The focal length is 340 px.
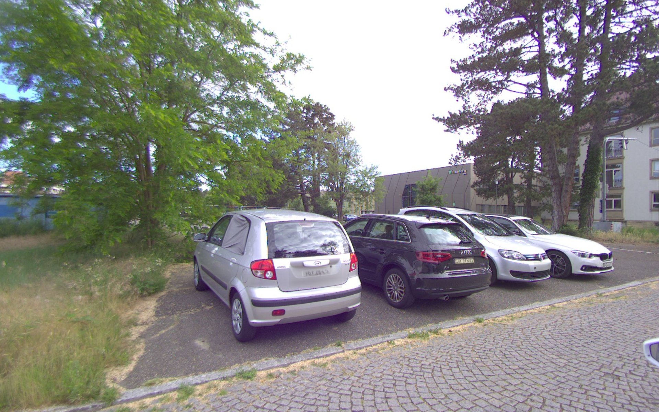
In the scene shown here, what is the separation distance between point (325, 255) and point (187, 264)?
5.42 metres

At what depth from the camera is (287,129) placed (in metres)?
10.4

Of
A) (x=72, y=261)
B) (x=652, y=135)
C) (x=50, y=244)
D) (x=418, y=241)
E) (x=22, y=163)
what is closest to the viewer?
(x=418, y=241)

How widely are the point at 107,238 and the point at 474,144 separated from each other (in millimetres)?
16920

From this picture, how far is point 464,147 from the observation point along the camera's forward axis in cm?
1846

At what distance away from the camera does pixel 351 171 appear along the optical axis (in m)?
47.2

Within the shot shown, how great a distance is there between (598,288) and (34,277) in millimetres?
11191

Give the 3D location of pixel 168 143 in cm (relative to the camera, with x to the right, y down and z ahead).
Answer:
(-296, -113, 611)

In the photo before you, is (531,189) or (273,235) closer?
(273,235)

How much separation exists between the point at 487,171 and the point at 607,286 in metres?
40.6

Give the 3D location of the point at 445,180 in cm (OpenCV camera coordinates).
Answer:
(2122, -512, 6302)

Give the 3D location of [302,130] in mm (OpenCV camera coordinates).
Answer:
(-912, -2320, 10501)

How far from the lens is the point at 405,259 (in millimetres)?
5100

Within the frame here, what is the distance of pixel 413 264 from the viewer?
528 centimetres

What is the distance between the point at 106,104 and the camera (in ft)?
21.9

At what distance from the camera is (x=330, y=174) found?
48.1 m

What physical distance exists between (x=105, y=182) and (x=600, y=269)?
1130 cm

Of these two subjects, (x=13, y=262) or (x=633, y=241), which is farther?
(x=633, y=241)

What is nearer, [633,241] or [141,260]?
[141,260]

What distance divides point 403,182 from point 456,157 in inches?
2038

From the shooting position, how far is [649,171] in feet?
133

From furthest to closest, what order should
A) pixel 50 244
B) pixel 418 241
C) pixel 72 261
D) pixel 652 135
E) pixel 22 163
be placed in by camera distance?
pixel 652 135 → pixel 50 244 → pixel 72 261 → pixel 22 163 → pixel 418 241

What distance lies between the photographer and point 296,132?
10.5 meters
